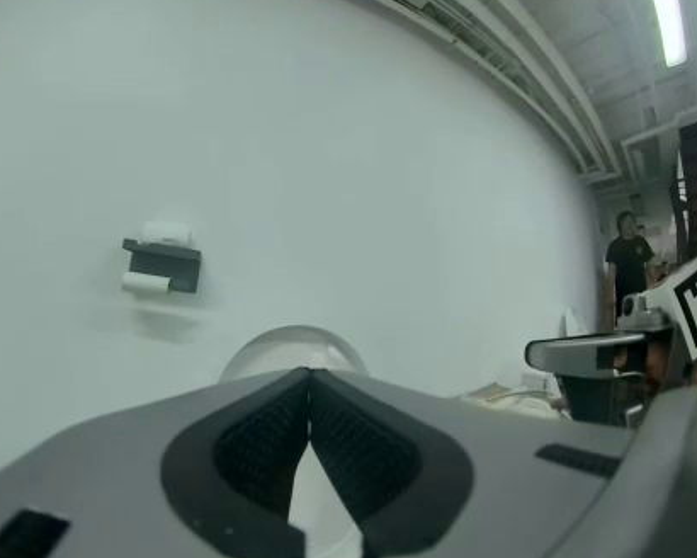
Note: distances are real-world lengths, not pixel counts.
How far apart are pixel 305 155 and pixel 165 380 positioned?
721mm

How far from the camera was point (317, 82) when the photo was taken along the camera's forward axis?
733mm

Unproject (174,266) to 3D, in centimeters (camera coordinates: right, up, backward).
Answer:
(-39.4, 2.1, -50.1)

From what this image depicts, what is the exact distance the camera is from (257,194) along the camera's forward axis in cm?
62.7

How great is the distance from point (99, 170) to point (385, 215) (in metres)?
0.848

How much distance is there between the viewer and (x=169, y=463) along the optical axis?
0.133ft

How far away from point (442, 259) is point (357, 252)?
1.305ft

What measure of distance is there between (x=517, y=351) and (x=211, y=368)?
1.486 metres

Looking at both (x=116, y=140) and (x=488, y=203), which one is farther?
(x=488, y=203)

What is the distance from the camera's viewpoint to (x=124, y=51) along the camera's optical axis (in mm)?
398

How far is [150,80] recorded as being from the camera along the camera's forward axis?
1.492 feet

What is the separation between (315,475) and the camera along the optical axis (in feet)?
1.488

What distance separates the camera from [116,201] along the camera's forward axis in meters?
0.440

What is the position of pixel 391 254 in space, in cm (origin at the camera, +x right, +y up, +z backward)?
(14.5, 8.1, -85.7)

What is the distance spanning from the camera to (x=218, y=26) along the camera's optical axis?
54.4 cm

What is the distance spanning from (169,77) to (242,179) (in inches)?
15.61

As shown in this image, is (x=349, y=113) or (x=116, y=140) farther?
(x=349, y=113)

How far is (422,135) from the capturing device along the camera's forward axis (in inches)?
38.88

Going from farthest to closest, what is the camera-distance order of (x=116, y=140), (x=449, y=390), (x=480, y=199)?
(x=480, y=199) > (x=449, y=390) > (x=116, y=140)

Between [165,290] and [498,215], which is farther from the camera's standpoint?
[498,215]

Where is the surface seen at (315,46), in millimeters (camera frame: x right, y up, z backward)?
(-93, 873, -736)

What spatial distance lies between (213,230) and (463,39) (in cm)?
197.5

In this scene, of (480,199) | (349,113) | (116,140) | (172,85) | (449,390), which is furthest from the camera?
(480,199)
